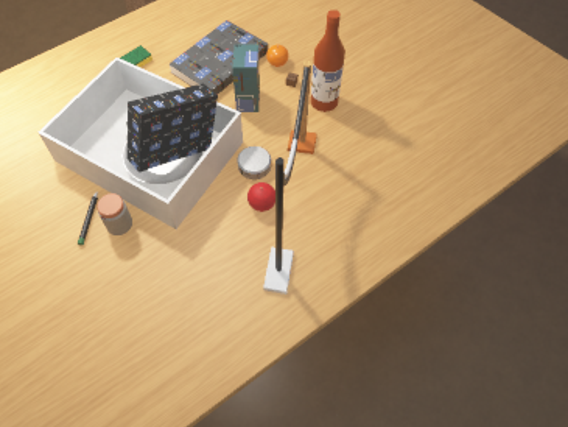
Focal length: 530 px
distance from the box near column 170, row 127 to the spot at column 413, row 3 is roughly 3 feet
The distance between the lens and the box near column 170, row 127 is 4 feet.
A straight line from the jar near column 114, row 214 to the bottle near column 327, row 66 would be 2 feet long.
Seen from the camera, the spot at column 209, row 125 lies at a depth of 4 feet.
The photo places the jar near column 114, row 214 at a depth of 4 feet.
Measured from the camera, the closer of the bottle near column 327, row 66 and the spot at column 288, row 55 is the bottle near column 327, row 66.
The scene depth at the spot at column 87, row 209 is 4 feet.
